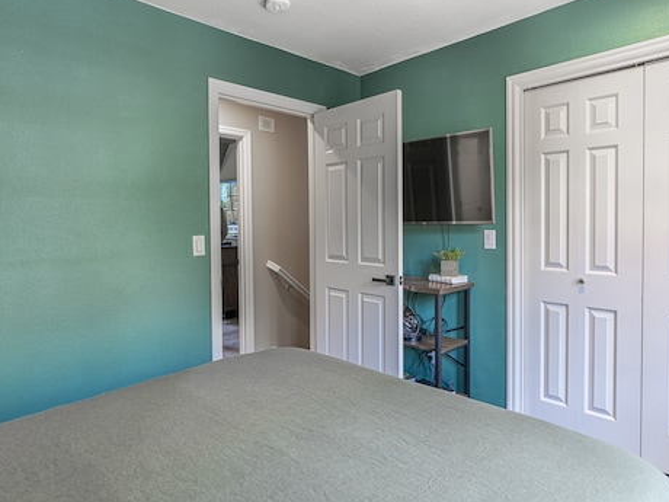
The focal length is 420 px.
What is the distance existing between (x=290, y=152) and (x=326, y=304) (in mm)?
1614

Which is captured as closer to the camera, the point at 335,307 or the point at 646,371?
the point at 646,371

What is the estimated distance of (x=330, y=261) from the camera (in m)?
2.95

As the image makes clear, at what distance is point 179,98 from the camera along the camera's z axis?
7.62ft

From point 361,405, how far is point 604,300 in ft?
5.26

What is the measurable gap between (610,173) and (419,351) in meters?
1.64

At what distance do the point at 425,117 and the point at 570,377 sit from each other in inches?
71.9

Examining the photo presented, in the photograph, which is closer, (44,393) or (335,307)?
(44,393)

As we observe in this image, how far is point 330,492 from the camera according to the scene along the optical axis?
83 cm

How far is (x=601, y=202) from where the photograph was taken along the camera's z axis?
2.07 metres

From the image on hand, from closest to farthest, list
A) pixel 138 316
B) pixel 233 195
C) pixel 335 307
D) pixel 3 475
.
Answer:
pixel 3 475 < pixel 138 316 < pixel 335 307 < pixel 233 195

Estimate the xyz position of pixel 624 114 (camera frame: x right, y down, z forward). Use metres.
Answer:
(1.45, -0.68, 1.96)

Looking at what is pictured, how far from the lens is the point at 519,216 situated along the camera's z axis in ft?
7.76

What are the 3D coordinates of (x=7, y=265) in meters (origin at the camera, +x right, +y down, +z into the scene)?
(-1.37, 0.06, 1.86)

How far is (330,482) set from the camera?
86 cm

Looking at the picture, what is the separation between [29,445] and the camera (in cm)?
105

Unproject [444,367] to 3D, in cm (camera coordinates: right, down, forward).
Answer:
(74, 77, 279)

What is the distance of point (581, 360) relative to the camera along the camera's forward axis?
7.22 ft

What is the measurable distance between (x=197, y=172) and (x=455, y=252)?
1613 mm

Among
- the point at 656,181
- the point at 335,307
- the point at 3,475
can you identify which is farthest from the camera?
the point at 335,307

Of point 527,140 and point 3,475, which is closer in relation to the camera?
point 3,475

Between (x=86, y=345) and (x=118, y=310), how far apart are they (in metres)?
0.20

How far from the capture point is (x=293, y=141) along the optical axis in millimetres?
3899
